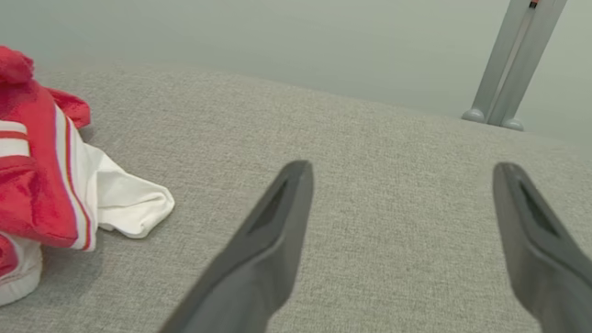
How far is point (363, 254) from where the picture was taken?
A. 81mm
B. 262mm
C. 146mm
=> B
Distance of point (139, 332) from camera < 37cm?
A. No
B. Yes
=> B
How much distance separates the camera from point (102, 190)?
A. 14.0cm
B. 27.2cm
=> B
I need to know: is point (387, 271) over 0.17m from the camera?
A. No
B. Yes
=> B
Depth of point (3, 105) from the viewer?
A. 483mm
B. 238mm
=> B
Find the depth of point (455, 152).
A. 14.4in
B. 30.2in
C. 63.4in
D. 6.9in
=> A
